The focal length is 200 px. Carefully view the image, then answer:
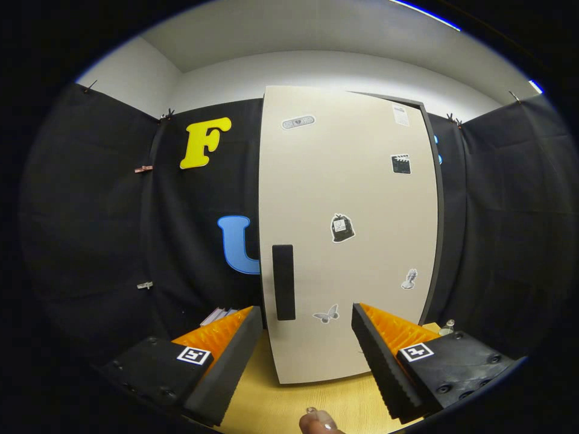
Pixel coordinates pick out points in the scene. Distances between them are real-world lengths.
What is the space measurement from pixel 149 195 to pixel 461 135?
176.7 centimetres

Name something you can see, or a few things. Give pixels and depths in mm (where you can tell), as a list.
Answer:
- dark vertical handle [283,282]
- wooden worktop [277,409]
- shoe cabinet door [347,228]: 320 mm

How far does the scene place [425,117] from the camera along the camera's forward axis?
33.0 cm

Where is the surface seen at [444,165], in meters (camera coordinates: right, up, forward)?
(0.803, 0.326, 0.768)

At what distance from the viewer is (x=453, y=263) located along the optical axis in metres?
0.76

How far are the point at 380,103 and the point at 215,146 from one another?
813mm

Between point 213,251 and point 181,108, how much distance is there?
3.609 feet

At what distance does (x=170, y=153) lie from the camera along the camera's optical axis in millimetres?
908

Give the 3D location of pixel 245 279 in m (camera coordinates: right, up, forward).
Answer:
(-0.206, -0.324, 0.841)

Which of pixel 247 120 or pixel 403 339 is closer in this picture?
pixel 403 339

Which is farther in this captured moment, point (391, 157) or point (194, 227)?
point (194, 227)

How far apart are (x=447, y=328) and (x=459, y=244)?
593mm

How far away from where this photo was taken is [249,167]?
0.87 m

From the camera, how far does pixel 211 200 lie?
0.88 metres

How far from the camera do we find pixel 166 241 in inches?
34.39

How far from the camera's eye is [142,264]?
2.609 ft

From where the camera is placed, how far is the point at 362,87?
848 millimetres

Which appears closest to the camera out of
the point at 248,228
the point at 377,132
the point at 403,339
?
the point at 403,339
